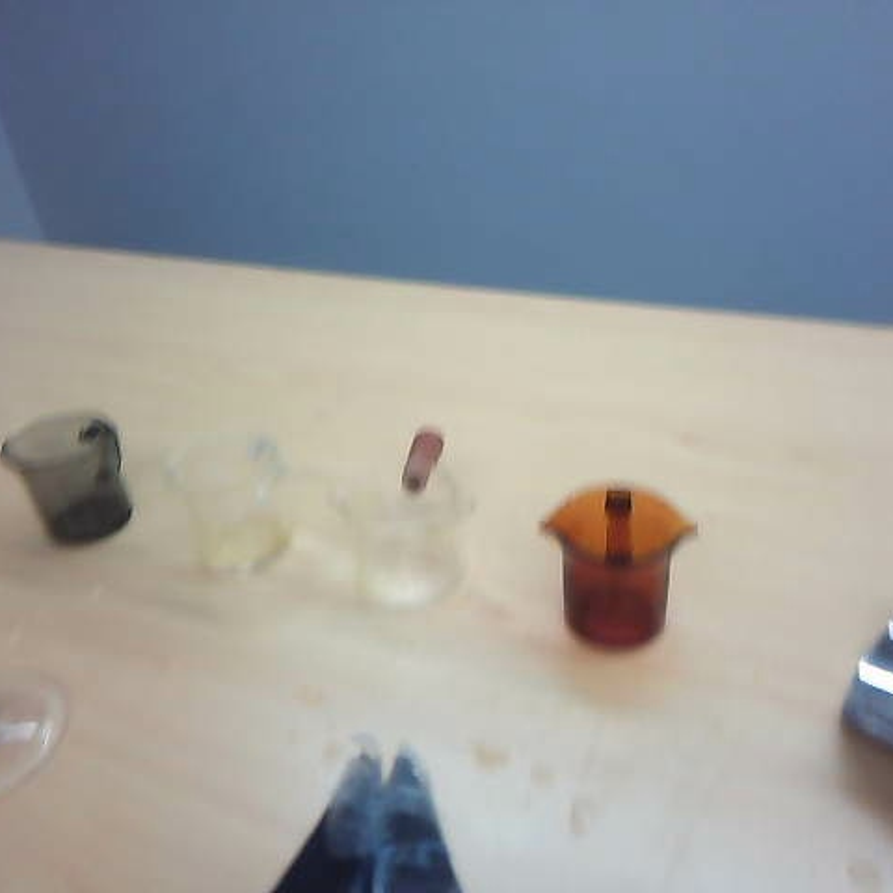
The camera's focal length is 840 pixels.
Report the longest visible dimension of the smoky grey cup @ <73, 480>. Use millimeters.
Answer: around 80 mm
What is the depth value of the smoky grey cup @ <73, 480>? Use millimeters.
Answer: Around 478 mm.
